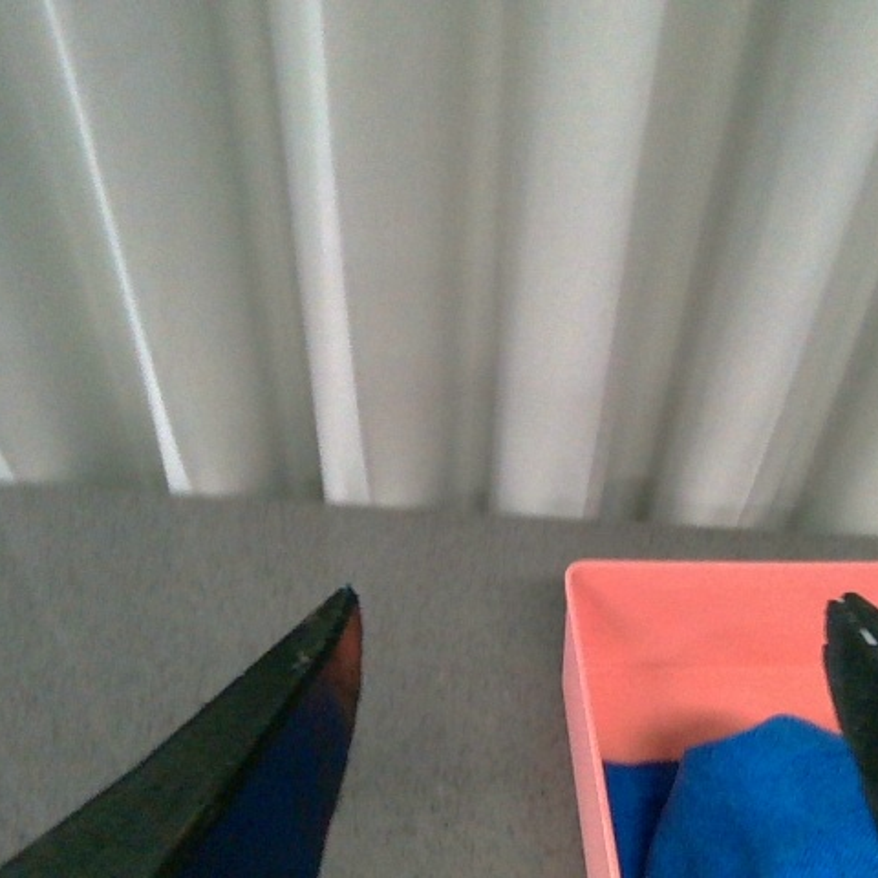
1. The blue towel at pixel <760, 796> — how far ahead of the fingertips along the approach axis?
15.7 cm
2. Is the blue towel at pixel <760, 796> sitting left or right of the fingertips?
right
